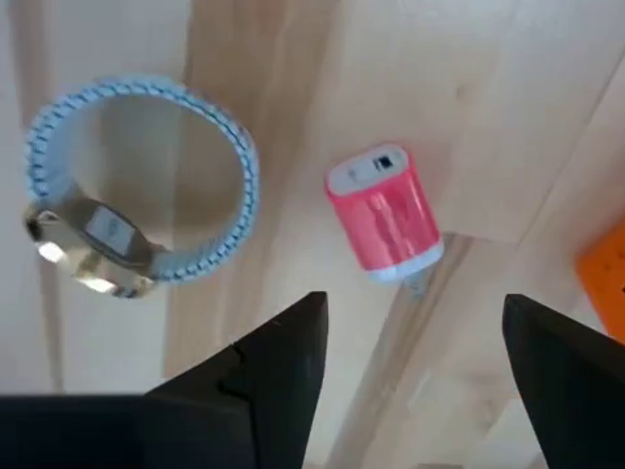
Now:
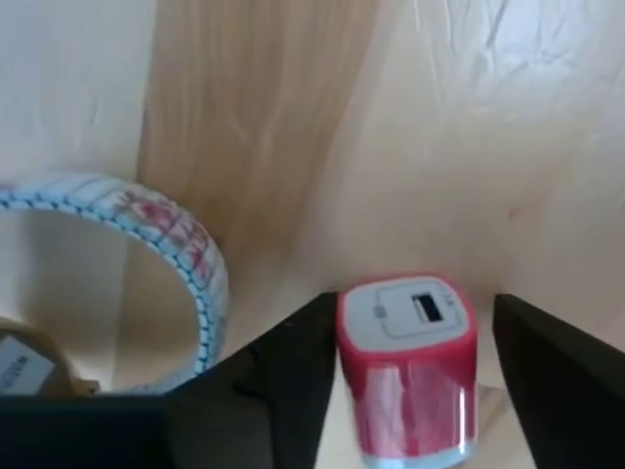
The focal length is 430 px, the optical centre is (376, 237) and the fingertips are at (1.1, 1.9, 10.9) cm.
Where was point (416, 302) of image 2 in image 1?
[376, 161]
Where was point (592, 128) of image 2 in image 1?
[513, 19]
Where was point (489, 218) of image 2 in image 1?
[442, 96]
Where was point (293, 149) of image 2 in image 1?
[300, 50]
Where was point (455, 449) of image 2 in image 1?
[430, 251]
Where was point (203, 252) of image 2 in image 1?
[243, 129]
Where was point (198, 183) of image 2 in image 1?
[231, 81]
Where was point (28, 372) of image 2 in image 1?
[119, 232]
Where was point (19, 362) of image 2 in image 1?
[112, 225]
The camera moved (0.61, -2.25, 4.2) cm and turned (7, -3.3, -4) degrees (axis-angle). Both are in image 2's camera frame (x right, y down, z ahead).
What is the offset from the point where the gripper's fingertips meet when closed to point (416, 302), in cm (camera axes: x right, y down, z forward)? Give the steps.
Same point in image 1: (376, 161)
Lens distortion: small
Corrected for the turn = (376, 161) rotated by (-7, 3.3, 4) degrees = (404, 215)
Disparity in y = 215 - 302 = -87 px
Pixels from centre = 215 - 237 = -22 px
Depth = (focal length * move down - pixels from centre * move ahead) / disparity = (430 * (-2.25) - (-22) * 4.2) / (-87) = (-967.5 - (-92.4)) / (-87) = -875.1 / (-87) = 10.1 cm
Right of the camera = (x - centre x) * depth / focal length = (416 - 376) * 10.1 / 430 = 0.9 cm
Down from the camera = (y - centre y) * depth / focal length = (302 - 237) * 10.1 / 430 = 1.5 cm
Offset = (right, down, depth) - fingertips = (0.9, 1.5, 10.1) - (1.1, 1.9, 10.9) = (-0.2, -0.4, -0.8) cm
Would closing now pinch that exact spot? yes
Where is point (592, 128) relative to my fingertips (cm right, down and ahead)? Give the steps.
Same point in image 1: (513, 19)
Lens distortion: small
Corrected for the turn = (513, 19) rotated by (-7, 3.3, 4) degrees = (546, 88)
Disparity in x = 546 - 592 = -46 px
Pixels from centre = 546 - 376 = 170 px
Depth = (focal length * move right - pixels from centre * move ahead) / disparity = (430 * 0.61 - 170 * 4.2) / (-46) = (262.3 - 714) / (-46) = -451.7 / (-46) = 9.8 cm
Right of the camera = (x - centre x) * depth / focal length = (592 - 376) * 9.8 / 430 = 4.9 cm
Down from the camera = (y - centre y) * depth / focal length = (128 - 237) * 9.8 / 430 = -2.5 cm
Offset = (right, down, depth) - fingertips = (4.9, -2.5, 9.8) - (1.1, 1.9, 10.9) = (3.8, -4.4, -1.1) cm
Would closing now pinch that exact spot? no
